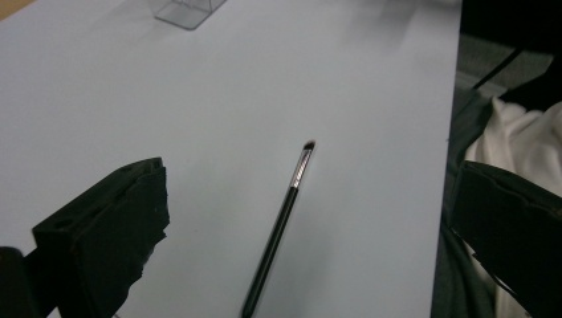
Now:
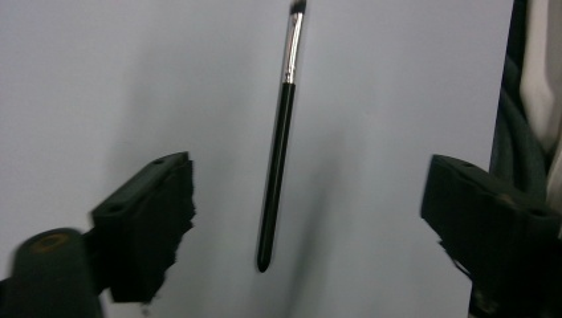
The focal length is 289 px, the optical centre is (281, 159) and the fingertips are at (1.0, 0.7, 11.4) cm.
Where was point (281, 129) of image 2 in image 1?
[283, 216]
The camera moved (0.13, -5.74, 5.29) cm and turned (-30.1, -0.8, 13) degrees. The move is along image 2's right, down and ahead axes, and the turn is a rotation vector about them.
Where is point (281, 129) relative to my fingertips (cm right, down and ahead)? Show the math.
In image 1: (283, 216)
Lens distortion: small
Without the rotation = (283, 216) rotated by (30.1, 0.8, -13) degrees = (283, 59)
Shift in y = 59 - 129 = -70 px
Pixels from centre = 59 - 159 = -100 px
Depth = (focal length · move down - pixels from centre · move ahead) / shift = (289 · (-5.74) - (-100) · 5.29) / (-70) = (-1658.86 - (-529)) / (-70) = -1129.86 / (-70) = 16.1 cm
Right of the camera = (x - centre x) · depth / focal length = (281 - 281) · 16.1 / 289 = 0.0 cm
Down from the camera = (y - centre y) · depth / focal length = (129 - 159) · 16.1 / 289 = -1.7 cm
Offset = (right, down, depth) - fingertips = (0.0, -1.7, 16.1) - (1.0, 0.7, 11.4) = (-1.0, -2.4, 4.7) cm
Between the fingers? no
